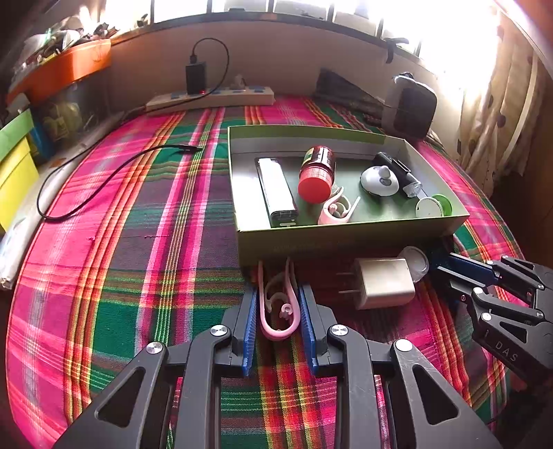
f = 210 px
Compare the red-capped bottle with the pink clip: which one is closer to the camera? pink clip
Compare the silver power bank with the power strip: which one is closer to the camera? silver power bank
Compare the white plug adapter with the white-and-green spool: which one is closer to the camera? white plug adapter
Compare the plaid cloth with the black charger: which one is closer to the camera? plaid cloth
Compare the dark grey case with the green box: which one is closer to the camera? green box
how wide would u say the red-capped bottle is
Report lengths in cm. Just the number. 3.0
